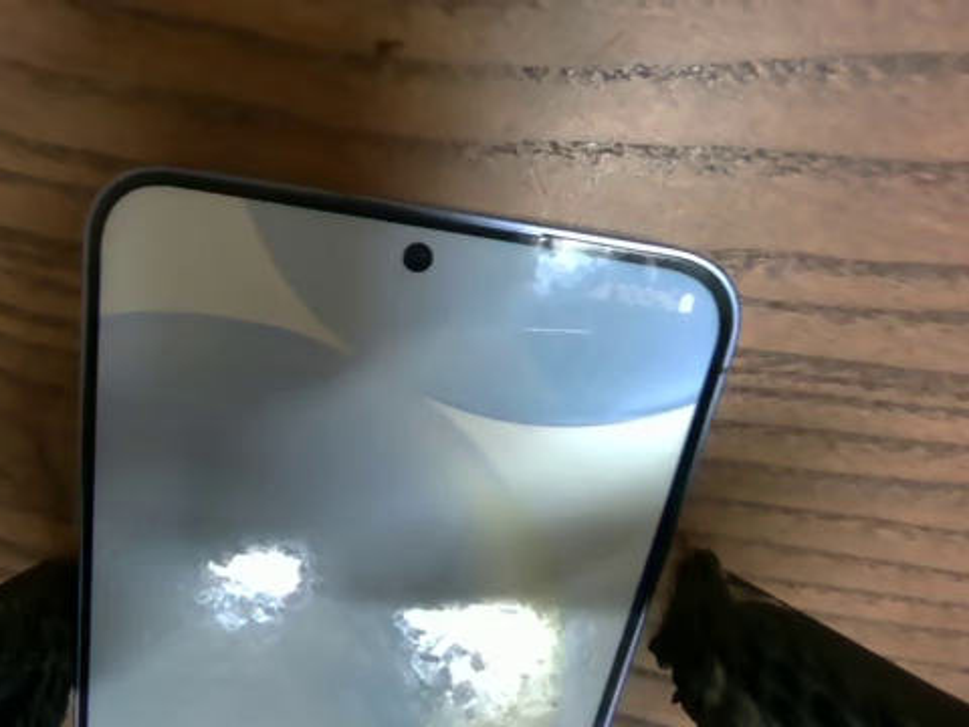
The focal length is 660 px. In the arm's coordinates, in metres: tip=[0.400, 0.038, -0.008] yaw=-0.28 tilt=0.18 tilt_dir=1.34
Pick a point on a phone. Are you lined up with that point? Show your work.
Phone: at (388, 445)
Going straight down, the gripper lands at: (382, 596)
Offset right in the image ≈ 0.001 m
Offset up in the image ≈ 0.027 m
Image right, in the arm's axes = (cos(yaw), sin(yaw)) = (cos(-0.28), sin(-0.28)) = (0.961, -0.276)
Image up, in the arm's axes = (-sin(yaw), cos(yaw)) = (0.276, 0.961)
Move = offset right * image right + offset up * image up = 0.001 * (0.961, -0.276) + 0.027 * (0.276, 0.961) = (0.008, 0.026) m
Goal = tip + move = (0.400, 0.038) + (0.008, 0.026) = (0.408, 0.064) m
Length of the move = sqrt(0.008^2 + 0.026^2) = 0.027 m
Lined up (within 0.02 m)? 0.027 >= 0.02, so no
